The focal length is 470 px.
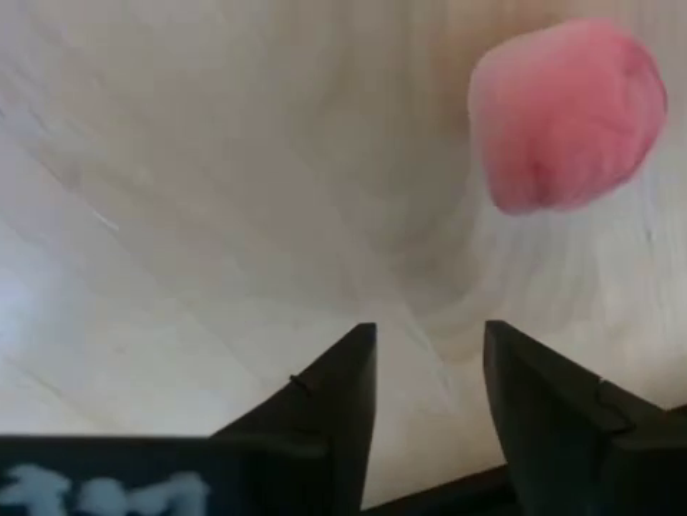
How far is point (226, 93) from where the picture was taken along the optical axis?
0.085 m

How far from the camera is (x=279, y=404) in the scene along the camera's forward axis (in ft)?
0.218

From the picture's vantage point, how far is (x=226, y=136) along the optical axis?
9.1 cm

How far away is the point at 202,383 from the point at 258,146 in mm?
77

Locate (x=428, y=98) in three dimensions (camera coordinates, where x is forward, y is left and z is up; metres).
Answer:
(0.088, -0.017, 0.031)

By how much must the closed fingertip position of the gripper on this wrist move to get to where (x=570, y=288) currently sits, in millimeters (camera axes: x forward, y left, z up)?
(19, -44, 11)

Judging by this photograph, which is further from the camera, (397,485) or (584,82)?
(397,485)

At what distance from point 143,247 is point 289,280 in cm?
3.3

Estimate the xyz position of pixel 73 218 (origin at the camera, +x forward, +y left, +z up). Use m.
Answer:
(0.099, 0.055, 0.008)

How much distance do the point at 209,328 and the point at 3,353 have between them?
0.166ft

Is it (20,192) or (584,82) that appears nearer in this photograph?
(584,82)

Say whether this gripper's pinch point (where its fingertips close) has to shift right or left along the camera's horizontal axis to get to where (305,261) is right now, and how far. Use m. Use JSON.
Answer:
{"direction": "left", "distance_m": 0.029}

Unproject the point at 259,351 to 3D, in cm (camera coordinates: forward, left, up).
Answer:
(13.1, 2.3, -2.6)

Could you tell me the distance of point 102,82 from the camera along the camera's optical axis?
0.271 feet

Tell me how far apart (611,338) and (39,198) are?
0.522ft

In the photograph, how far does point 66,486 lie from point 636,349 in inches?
6.44

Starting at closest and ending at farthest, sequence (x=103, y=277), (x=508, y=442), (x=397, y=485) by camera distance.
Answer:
(x=508, y=442), (x=103, y=277), (x=397, y=485)

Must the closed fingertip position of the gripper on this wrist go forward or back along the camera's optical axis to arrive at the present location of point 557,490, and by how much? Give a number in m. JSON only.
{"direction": "back", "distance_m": 0.041}

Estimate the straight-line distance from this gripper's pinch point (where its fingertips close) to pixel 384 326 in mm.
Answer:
23

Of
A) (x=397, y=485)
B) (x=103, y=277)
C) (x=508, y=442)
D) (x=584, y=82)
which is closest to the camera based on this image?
(x=584, y=82)

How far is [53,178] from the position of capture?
0.093m

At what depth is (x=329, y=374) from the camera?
76 millimetres

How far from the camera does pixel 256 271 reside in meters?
0.112

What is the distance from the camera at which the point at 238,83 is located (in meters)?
0.084

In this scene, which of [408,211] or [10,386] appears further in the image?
[10,386]

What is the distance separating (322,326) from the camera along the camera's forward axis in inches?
4.99

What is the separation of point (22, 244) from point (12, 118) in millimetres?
29
